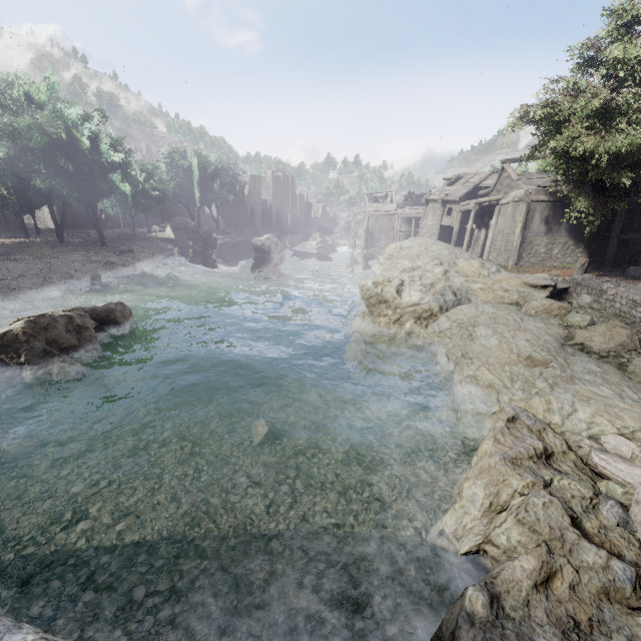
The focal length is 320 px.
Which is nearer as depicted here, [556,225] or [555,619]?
[555,619]

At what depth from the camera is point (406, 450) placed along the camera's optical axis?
7938mm

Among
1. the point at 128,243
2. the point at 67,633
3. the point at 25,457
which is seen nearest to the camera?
the point at 67,633

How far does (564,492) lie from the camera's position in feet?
16.5

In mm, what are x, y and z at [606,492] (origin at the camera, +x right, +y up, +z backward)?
(4799, -2883, -5379)

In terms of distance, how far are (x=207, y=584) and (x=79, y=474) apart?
4.24m

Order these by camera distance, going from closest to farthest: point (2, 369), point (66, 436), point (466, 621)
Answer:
point (466, 621) → point (66, 436) → point (2, 369)

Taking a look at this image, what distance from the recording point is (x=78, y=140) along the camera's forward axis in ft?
80.7

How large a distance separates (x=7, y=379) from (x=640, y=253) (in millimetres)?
33336

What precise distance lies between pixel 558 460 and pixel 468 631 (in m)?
4.20

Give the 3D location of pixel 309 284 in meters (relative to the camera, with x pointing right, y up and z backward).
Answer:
(-0.96, 3.24, -29.17)

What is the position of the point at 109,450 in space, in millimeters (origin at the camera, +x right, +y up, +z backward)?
(-5160, -3174, -7844)

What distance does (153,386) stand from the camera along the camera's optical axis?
1070cm

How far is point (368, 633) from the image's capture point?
4.31 m

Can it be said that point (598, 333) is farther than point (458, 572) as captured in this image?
Yes

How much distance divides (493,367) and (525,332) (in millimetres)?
1822

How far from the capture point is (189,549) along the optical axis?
5449mm

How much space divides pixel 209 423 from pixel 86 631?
463 centimetres

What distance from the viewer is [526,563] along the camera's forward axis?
3660 mm

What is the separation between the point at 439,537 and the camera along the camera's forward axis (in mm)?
5352

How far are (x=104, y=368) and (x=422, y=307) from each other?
1222 cm

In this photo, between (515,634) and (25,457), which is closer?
(515,634)

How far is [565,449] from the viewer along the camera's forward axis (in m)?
6.10
